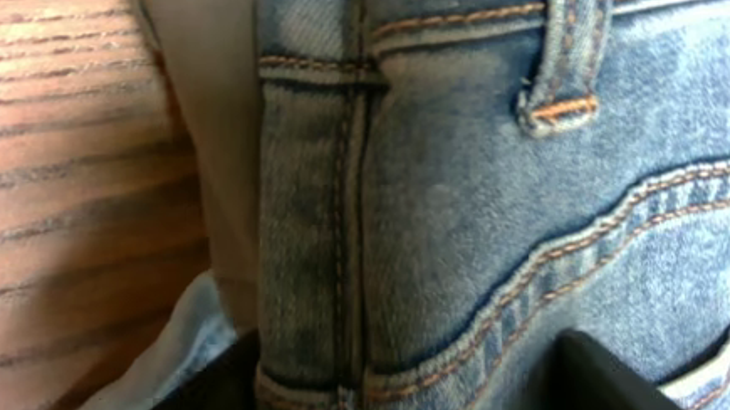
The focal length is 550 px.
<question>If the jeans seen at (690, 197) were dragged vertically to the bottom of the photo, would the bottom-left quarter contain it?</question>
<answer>no</answer>
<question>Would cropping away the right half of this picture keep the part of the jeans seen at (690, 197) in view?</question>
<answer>no</answer>
